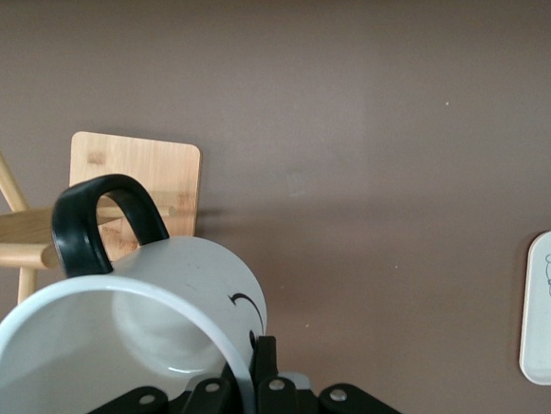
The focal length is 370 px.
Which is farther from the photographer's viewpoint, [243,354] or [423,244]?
[423,244]

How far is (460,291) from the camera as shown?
1.622ft

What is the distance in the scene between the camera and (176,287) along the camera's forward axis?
12.2 cm

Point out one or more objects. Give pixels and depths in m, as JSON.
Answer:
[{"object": "cup", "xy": [175, 295], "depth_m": 0.117}, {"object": "black loop handle", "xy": [95, 224], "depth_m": 0.124}]

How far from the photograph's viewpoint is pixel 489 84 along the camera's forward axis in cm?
46.9

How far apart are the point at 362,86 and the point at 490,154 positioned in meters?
0.19

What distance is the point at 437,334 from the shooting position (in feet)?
1.64

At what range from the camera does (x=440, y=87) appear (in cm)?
46.8

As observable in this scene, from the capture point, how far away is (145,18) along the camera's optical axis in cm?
45.6

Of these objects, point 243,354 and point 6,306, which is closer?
point 243,354

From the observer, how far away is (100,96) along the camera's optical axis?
0.46m

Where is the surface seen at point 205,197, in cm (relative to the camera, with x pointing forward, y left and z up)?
(47.7, 9.1, 1.3)

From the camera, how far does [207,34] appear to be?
1.504ft

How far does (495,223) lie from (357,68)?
0.902 feet

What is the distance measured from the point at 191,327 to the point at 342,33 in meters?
0.41

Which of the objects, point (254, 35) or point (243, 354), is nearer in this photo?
point (243, 354)

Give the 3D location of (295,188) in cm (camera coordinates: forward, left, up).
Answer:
(47.8, -2.6, 2.4)

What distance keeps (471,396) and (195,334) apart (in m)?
0.49
